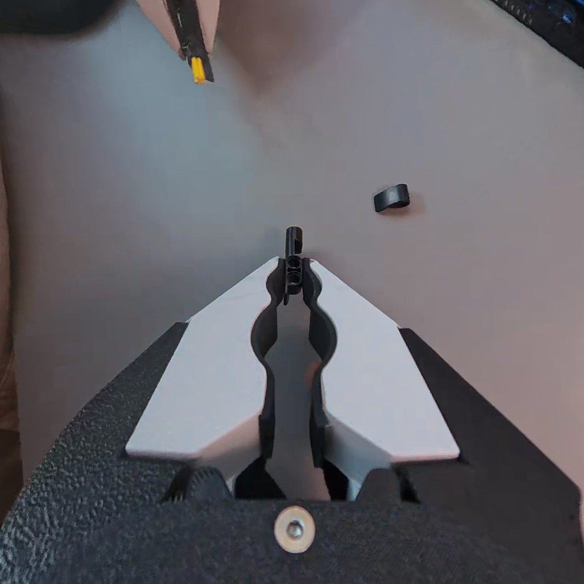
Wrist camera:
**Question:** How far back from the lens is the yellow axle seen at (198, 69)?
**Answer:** 15 cm

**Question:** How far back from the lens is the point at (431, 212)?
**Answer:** 14 cm

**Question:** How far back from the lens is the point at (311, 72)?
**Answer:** 17 cm

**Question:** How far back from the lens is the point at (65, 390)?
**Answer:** 21 cm

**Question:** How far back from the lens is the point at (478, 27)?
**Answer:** 15 cm

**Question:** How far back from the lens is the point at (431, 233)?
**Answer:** 14 cm

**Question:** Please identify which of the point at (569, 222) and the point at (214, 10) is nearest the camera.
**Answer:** The point at (569, 222)

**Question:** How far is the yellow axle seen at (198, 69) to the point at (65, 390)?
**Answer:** 20 cm

